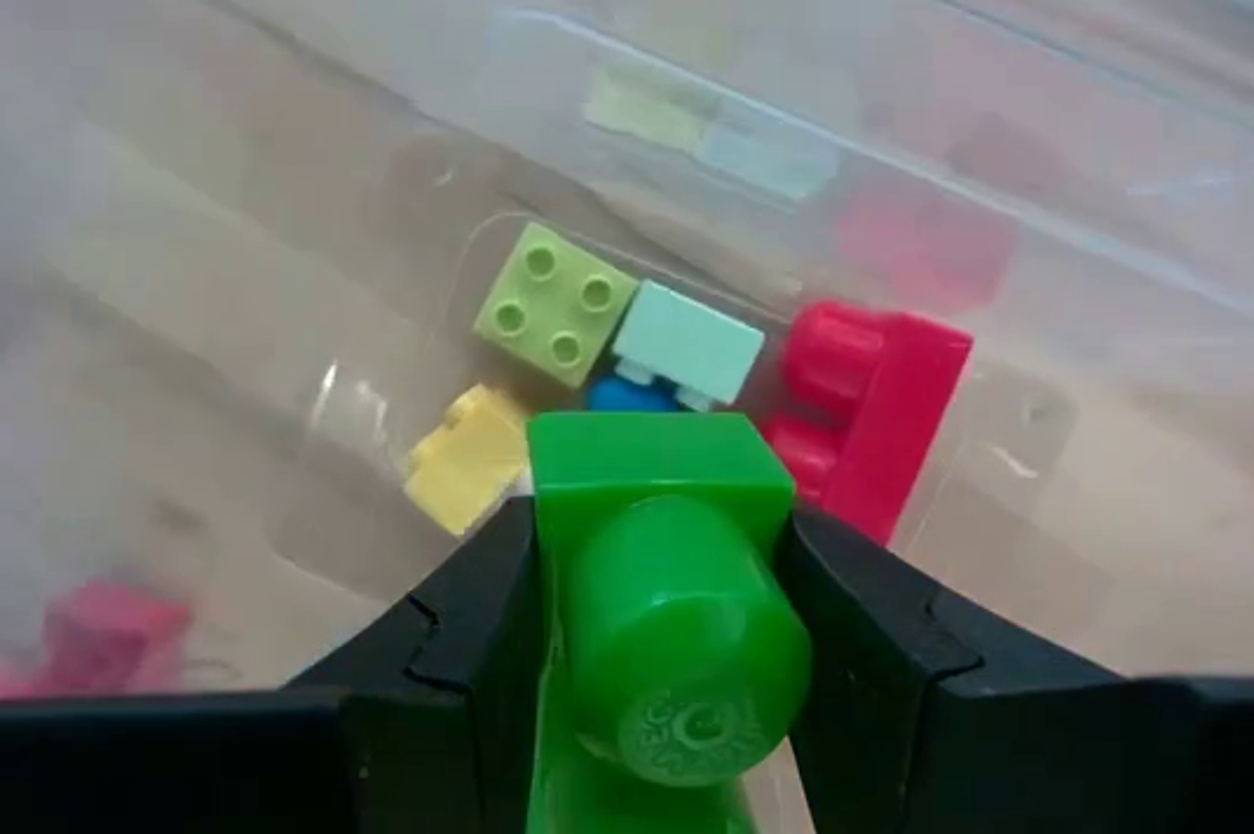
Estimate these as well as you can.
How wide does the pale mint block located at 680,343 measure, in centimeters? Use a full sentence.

The pale mint block located at 680,343 measures 1.9 centimeters across.

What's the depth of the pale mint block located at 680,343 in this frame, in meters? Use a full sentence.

The pale mint block located at 680,343 appears at a camera distance of 0.186 meters.

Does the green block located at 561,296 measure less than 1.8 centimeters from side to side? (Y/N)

N

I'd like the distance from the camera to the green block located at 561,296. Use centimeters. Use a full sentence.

The z-distance from the camera to the green block located at 561,296 is 19.3 centimeters.

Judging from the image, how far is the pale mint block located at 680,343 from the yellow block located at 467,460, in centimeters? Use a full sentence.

Measured point to point, the pale mint block located at 680,343 and the yellow block located at 467,460 are 6.1 centimeters apart.

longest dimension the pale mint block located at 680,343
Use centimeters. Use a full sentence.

Measured end to end, the pale mint block located at 680,343 is approximately 3.2 centimeters.

